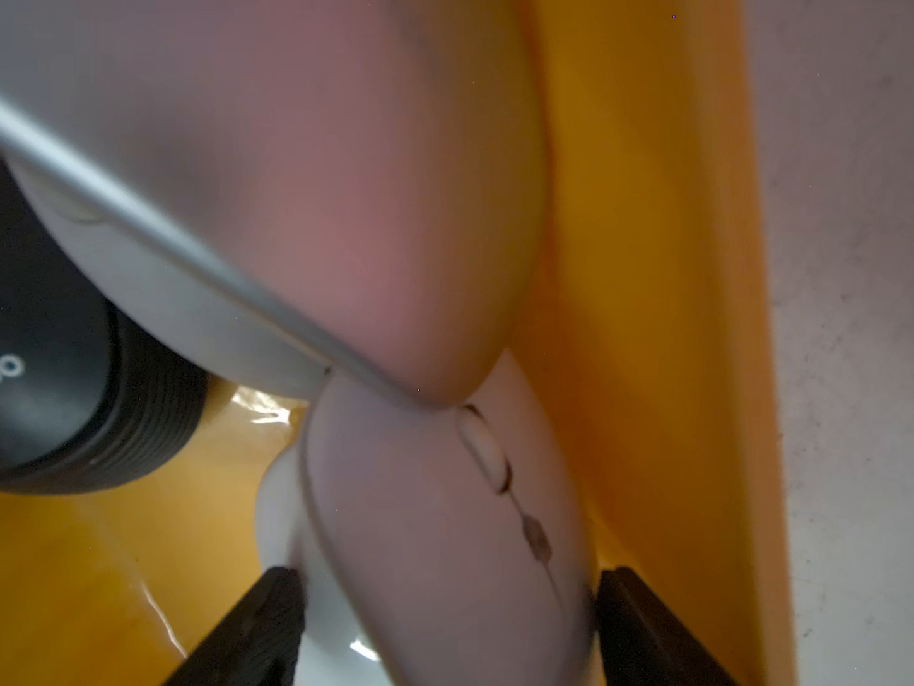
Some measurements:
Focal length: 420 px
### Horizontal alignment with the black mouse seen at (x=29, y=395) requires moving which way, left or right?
left

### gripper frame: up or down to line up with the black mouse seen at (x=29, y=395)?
up

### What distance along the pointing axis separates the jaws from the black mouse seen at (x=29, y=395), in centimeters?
0.8 cm

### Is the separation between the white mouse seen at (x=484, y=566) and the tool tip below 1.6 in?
yes

